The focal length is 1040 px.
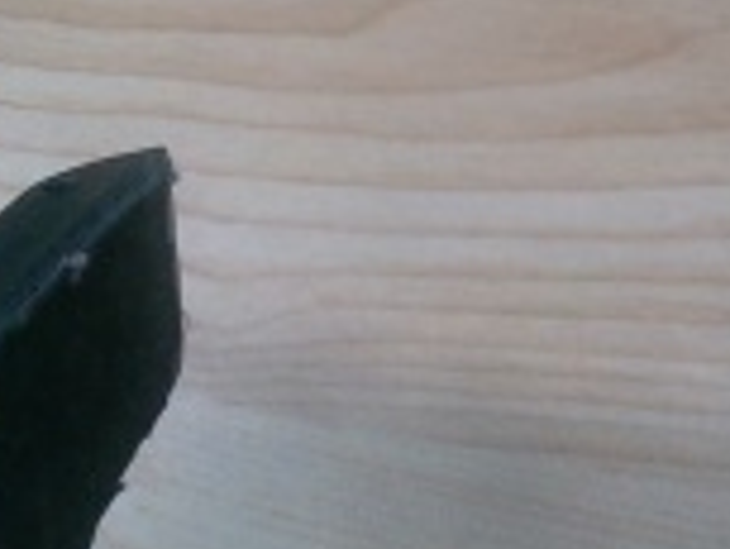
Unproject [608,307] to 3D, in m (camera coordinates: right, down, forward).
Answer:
(0.034, 0.005, 0.143)

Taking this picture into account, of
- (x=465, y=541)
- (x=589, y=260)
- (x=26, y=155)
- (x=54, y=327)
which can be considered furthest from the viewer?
(x=26, y=155)

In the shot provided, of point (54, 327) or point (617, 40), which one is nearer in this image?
point (54, 327)

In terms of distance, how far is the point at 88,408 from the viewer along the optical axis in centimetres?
8.3

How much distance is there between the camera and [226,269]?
15.5 cm

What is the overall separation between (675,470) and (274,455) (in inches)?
1.97

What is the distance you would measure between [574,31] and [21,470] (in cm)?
13.2

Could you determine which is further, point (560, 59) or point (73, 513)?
point (560, 59)

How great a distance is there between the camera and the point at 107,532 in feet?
0.436

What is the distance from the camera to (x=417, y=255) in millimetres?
153

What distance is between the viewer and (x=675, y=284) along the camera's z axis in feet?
0.474

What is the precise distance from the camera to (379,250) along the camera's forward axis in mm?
154

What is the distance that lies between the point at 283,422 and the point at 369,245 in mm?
30

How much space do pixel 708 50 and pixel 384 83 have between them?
0.185 ft

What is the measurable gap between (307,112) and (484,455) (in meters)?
0.068

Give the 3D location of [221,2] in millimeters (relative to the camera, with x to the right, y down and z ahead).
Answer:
(-26, -51, 192)

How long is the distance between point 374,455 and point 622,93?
7.5 cm

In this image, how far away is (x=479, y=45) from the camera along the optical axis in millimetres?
178

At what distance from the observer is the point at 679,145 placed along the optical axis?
0.524 ft

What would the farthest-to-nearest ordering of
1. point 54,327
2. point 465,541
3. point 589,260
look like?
point 589,260 → point 465,541 → point 54,327

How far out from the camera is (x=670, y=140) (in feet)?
0.526

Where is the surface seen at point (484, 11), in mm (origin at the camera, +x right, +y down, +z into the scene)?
(22, -48, 183)

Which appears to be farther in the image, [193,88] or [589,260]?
[193,88]
